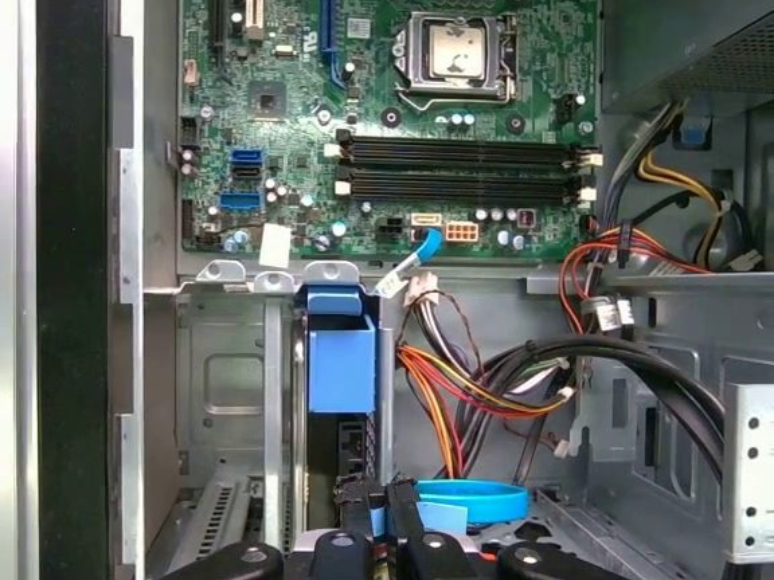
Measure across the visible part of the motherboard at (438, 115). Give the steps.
Physical size ≈ 25.0 cm
Edge pixels: (180, 115), (595, 115)
Size in pixels = 595 − 180 = 415 px
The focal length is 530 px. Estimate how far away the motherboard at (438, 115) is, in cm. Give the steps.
Distance from the camera = focal length × physical size ÷ size in pixels = 530 × 25.0 ÷ 415 = 31.9 cm
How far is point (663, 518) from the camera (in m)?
0.265
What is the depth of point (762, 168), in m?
0.331
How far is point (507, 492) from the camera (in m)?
0.217
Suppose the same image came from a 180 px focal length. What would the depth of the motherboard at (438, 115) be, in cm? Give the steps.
Distance from the camera = focal length × physical size ÷ size in pixels = 180 × 25.0 ÷ 415 = 10.8 cm
